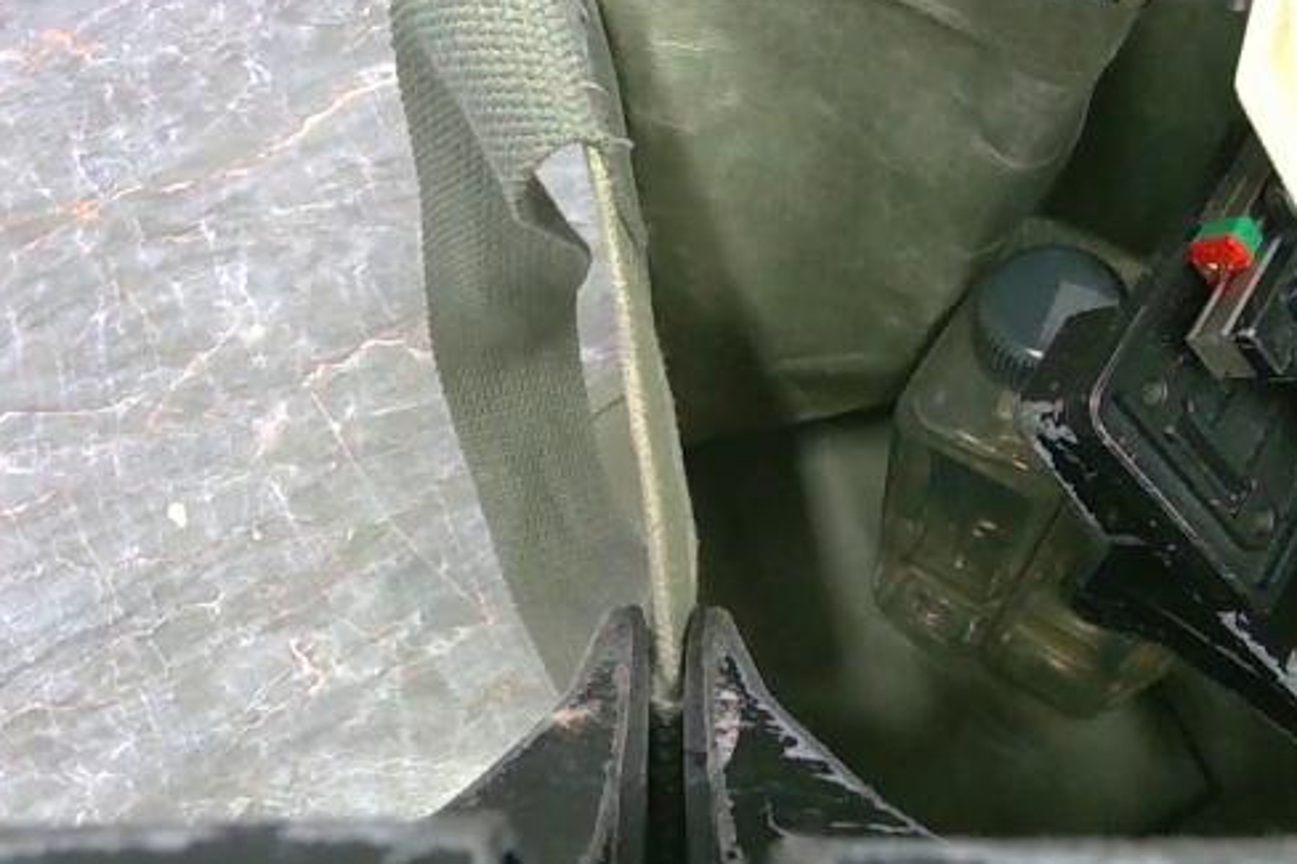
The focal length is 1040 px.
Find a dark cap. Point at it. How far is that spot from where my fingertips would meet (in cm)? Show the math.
Where the fingertips would meet: at (672, 629), depth ≈ 14.9 cm
Dark cap: at (1053, 283), depth ≈ 26.4 cm
Ahead = object depth − fingertip depth = 26.4 − 14.9 = 11.5 cm
Right of the fingertips ≈ 9.6 cm
Down from the fingertips ≈ -7.3 cm
Distance = √(ahead² + right² + down²) = √(11.5² + 9.6² + (-7.3)²) = 16.7 cm
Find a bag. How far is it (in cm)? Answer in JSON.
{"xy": [817, 123], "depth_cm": 22.4}
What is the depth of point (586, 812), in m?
0.080
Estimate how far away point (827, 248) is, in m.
0.266
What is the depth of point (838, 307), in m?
0.292
